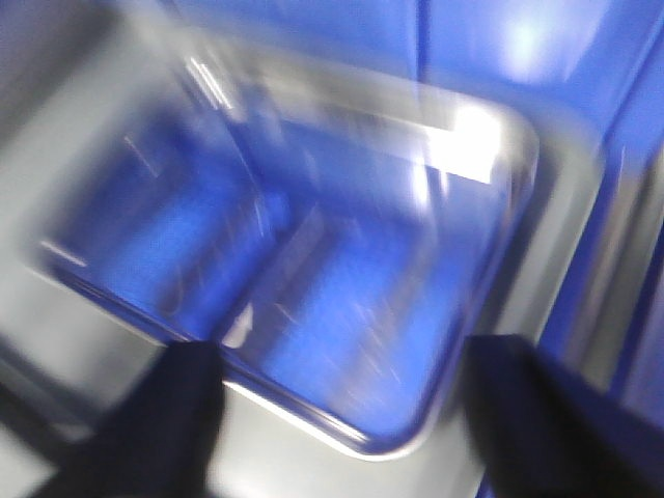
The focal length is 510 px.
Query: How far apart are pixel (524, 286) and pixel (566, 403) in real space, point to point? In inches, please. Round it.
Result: 7
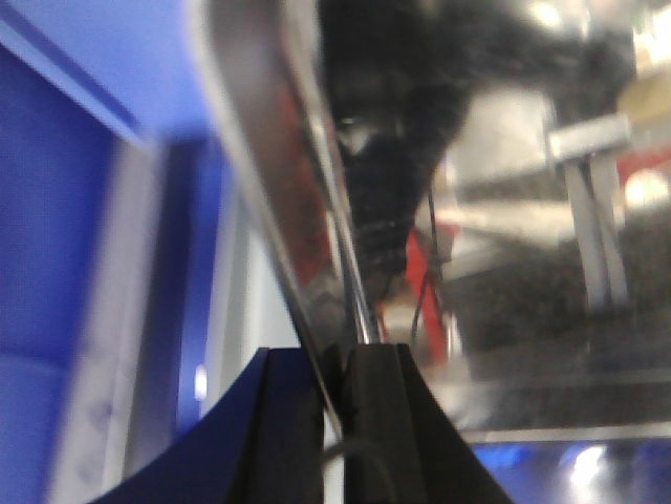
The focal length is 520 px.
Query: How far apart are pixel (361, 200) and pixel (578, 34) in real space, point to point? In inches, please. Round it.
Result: 7
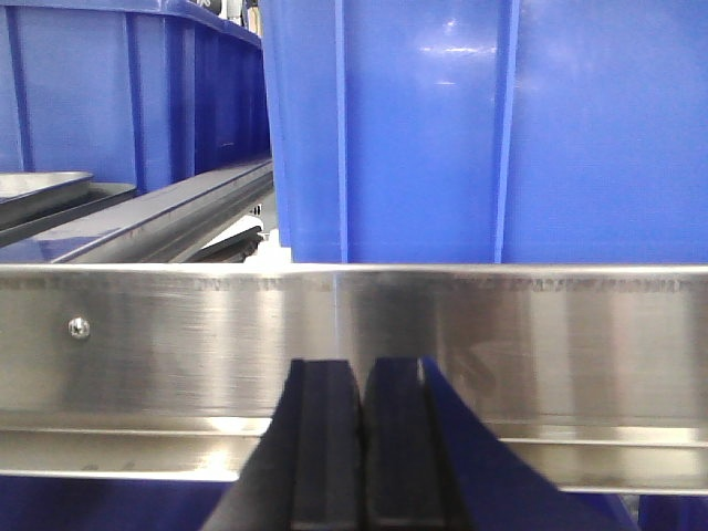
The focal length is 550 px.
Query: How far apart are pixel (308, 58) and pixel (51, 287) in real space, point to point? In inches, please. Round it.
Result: 5
